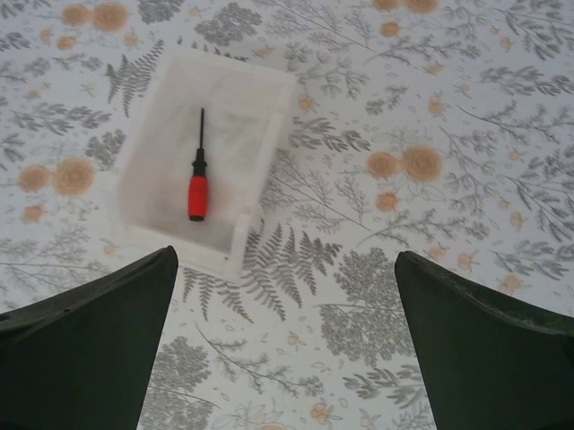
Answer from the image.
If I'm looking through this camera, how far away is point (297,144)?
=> Looks like 36.6 centimeters.
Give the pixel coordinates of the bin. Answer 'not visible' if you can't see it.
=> (235,134)
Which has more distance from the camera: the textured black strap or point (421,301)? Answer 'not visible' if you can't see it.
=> not visible
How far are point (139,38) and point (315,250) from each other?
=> My estimate is 31.0 centimeters.
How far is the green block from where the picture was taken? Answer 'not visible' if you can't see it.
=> not visible
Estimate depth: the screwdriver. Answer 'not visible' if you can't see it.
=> It's 34.7 centimeters away.
